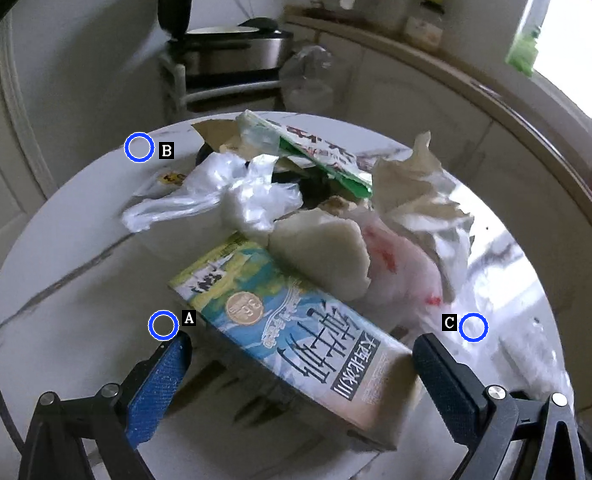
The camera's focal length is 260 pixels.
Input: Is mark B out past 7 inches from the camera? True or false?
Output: true
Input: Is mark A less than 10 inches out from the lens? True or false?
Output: true
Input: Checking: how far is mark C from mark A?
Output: about 10.9 inches
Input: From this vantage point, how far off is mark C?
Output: about 8.6 inches
